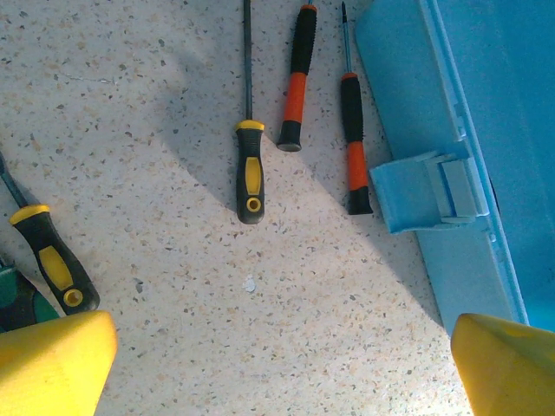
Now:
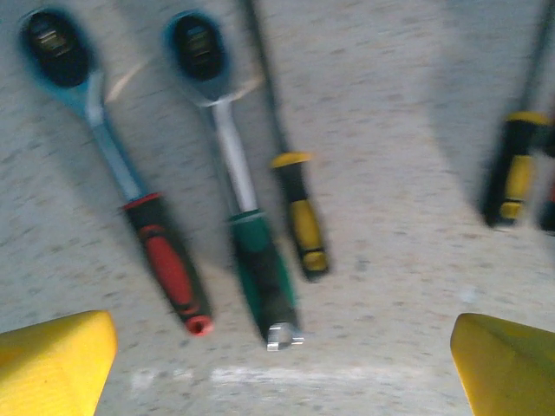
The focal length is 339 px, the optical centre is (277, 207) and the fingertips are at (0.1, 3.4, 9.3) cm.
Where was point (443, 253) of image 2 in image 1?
[215, 255]
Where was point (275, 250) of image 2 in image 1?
[32, 297]
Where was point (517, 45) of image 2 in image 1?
[228, 68]
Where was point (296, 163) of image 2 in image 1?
[32, 216]
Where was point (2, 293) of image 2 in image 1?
out of view
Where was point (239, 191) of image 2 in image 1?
out of view
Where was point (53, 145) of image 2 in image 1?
out of view
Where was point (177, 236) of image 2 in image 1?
out of view
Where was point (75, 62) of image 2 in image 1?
out of view
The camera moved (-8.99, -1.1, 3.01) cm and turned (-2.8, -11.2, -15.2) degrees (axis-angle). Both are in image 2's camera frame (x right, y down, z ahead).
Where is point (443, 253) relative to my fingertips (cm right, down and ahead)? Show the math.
Same point in image 1: (215, 255)
Lens distortion: small
With the camera's turn undone = (215, 255) rotated by (2.8, 11.2, 15.2) degrees = (273, 229)
Parallax in x = 273 − 443 = -170 px
Pixels from centre = 273 − 277 = -4 px
Depth = (focal length × move right − pixels from centre × move ahead) / parallax = (339 × (-8.99) − (-4) × 3.01) / (-170) = (-3047.61 − (-12.04)) / (-170) = -3035.57 / (-170) = 17.9 cm
Right of the camera ≈ 8.9 cm
Down from the camera ≈ 2.5 cm
From the fingertips = (right, down, depth) − fingertips = (8.9, 2.5, 17.9) − (0.1, 3.4, 9.3) = (8.8, -0.9, 8.6) cm
Between the fingers? no
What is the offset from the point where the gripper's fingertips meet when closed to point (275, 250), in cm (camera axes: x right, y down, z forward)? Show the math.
Same point in image 1: (32, 297)
Lens distortion: small
With the camera's turn undone = (32, 297) rotated by (2.8, 11.2, 15.2) degrees = (111, 220)
Parallax in x = 111 − 275 = -164 px
Pixels from centre = 111 − 277 = -166 px
Depth = (focal length × move right − pixels from centre × move ahead) / parallax = (339 × (-8.99) − (-166) × 3.01) / (-164) = (-3047.61 − (-499.66)) / (-164) = -2547.95 / (-164) = 15.5 cm
Right of the camera = (x − centre x) × depth / focal length = (275 − 277) × 15.5 / 339 = -0.1 cm
Down from the camera = (y − centre y) × depth / focal length = (250 − 207) × 15.5 / 339 = 2.0 cm
From the fingertips = (right, down, depth) − fingertips = (-0.1, 2.0, 15.5) − (0.1, 3.4, 9.3) = (-0.2, -1.4, 6.2) cm
Between the fingers? no
